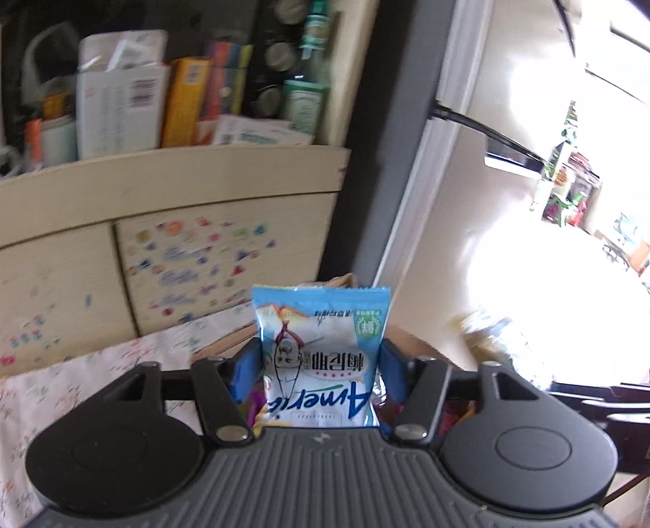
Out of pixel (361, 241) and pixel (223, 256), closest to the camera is pixel (223, 256).
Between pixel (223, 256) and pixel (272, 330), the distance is 0.225 m.
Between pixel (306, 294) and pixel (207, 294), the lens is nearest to pixel (306, 294).
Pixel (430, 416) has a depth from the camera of 0.064 m.
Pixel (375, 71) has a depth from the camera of 0.368 m.
